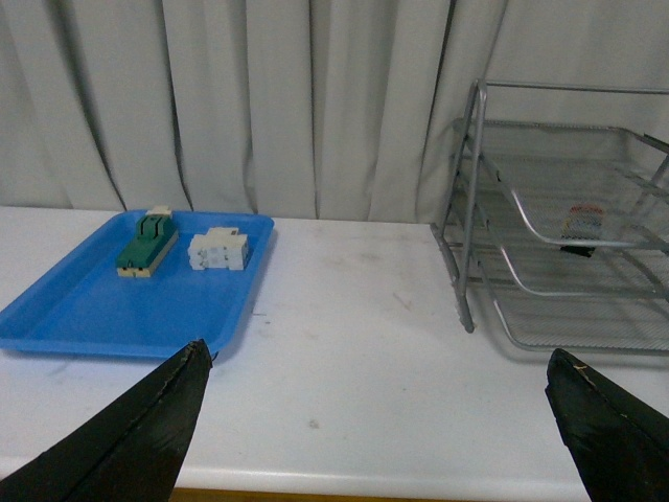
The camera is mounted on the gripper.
the green-beige switch block near 146,244 grip opening (centimeters):
5.4
the white terminal block near 217,251 span across (centimeters):
8.3
closer one (the green-beige switch block near 146,244, the flat blue tray):
flat blue tray
